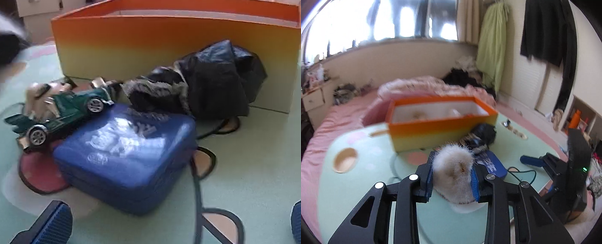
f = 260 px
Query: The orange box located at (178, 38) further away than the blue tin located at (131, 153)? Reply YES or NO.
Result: YES.
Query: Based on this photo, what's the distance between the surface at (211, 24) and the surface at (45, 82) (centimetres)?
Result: 19.5 cm.
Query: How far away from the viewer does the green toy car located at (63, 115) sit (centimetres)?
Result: 15.9 cm.
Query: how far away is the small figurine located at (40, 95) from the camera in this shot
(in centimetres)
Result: 17.8 cm.
